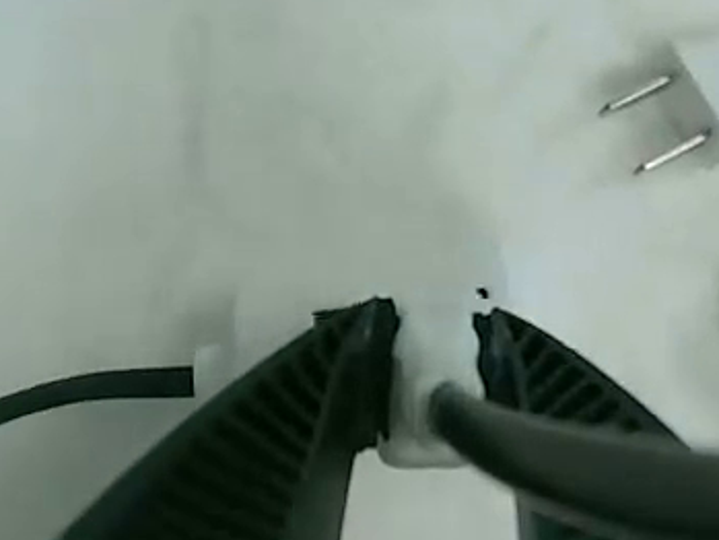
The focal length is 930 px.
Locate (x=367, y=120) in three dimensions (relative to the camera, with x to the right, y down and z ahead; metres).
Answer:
(0.001, -0.029, 0.179)

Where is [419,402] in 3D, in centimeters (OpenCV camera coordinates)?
(0.8, 1.7, 12.2)

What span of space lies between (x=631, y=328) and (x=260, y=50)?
0.294ft

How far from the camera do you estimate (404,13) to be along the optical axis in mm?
182

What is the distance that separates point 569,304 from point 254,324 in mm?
58

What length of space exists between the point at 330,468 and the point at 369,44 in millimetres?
98

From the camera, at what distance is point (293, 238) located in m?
0.177

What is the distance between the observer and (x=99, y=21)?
18.8 centimetres

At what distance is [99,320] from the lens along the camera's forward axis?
0.179m

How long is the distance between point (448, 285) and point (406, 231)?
13mm

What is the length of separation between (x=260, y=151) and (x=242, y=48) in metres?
0.022

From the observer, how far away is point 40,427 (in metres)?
0.177

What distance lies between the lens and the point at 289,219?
17.8 cm

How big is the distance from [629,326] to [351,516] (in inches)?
2.36

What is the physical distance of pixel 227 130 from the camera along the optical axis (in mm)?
182

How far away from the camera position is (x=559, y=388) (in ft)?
0.365

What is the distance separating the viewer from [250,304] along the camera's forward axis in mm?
176

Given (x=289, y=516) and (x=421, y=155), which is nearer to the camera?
(x=289, y=516)

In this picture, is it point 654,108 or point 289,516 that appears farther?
point 654,108

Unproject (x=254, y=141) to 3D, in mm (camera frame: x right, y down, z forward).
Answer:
(-20, -25, 181)
